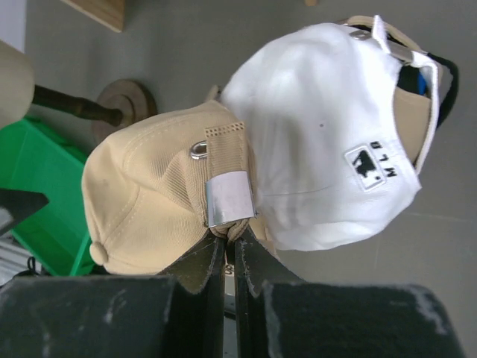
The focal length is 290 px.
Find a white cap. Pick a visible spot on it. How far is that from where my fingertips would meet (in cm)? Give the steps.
Where the fingertips would meet: at (231, 221), depth: about 14.9 cm
White cap: at (314, 97), depth: about 20.6 cm
Forward = object depth - fingertip depth = 20.6 - 14.9 = 5.7 cm
Right of the fingertips: about 5.7 cm
Down from the fingertips: about -8.0 cm
Total distance = sqrt(forward^2 + right^2 + down^2) = sqrt(5.7^2 + 5.7^2 + (-8.0)^2) = 11.4 cm
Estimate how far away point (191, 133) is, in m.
0.153
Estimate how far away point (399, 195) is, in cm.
20.5
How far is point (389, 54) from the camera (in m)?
0.205
